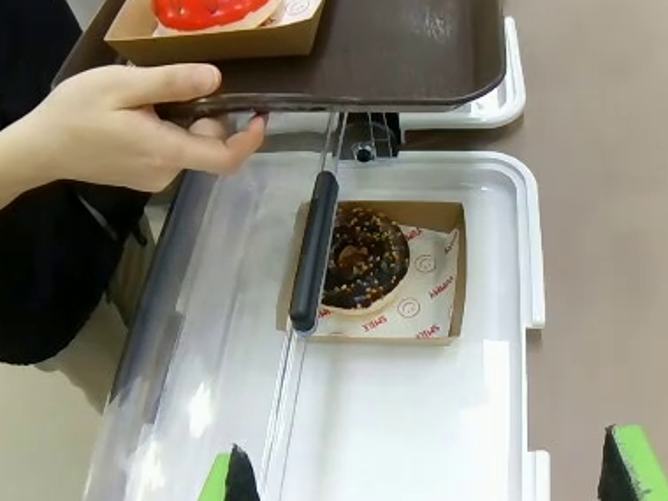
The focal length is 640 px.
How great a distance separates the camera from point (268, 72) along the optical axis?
1.315 ft

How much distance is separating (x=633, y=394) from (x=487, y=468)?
13.1 cm

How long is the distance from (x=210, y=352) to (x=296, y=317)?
0.226 meters

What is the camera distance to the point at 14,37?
503 millimetres

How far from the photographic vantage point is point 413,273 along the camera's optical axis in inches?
20.17

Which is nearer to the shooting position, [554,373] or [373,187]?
[554,373]

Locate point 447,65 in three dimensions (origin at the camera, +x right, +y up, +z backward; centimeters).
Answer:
(7.0, 11.6, -38.3)

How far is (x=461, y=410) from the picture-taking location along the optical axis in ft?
1.468

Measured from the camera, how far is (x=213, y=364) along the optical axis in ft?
1.637

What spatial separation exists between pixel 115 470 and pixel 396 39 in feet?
1.204

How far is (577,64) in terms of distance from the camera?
66.1cm

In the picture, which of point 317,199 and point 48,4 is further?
point 48,4

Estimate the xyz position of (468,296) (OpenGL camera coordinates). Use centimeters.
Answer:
(10.8, -3.7, -50.3)

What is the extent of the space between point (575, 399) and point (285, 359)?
22.6cm

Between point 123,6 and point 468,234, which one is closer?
point 123,6

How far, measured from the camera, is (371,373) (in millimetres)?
478

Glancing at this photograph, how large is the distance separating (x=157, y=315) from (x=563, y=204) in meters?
0.369

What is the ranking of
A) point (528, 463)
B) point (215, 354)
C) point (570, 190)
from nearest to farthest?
1. point (528, 463)
2. point (215, 354)
3. point (570, 190)

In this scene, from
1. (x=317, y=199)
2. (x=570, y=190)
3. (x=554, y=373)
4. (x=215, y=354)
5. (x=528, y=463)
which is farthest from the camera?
(x=570, y=190)

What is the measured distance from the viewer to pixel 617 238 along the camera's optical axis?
0.523 metres

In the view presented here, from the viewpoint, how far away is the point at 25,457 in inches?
56.73

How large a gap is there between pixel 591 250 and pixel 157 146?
37.0 centimetres

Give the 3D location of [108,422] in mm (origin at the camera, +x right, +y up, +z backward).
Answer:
(-174, -131, -456)
